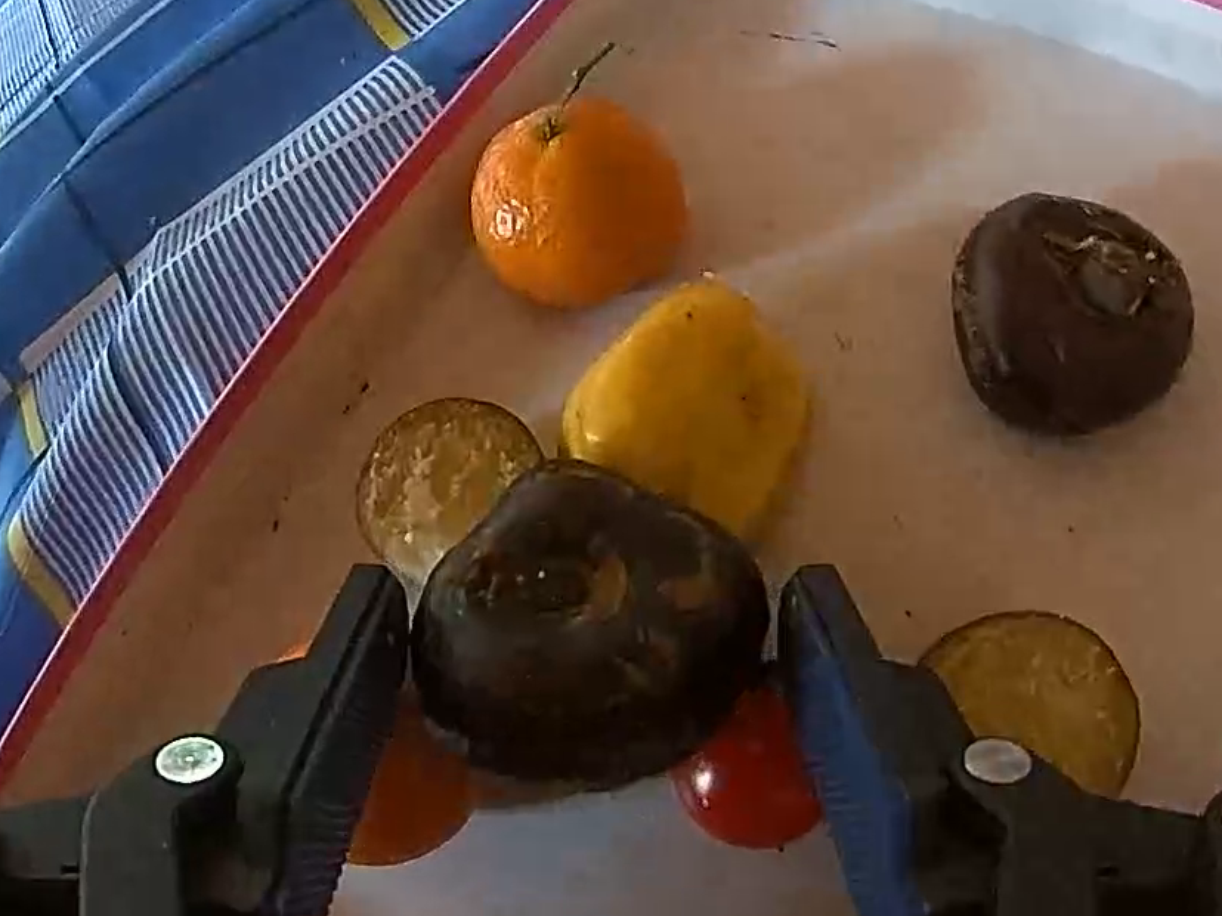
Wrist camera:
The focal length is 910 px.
If the image were flipped top-to-bottom, would the orange at (574, 194) lie to the right or left of the dark fruit at (1073, 306)? Format: JSON
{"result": "left"}
To drag a cursor across this photo from the dark fruit at (1073, 306) to the orange at (574, 194), which way would you move the mouse, right or left? Format: JSON
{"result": "left"}
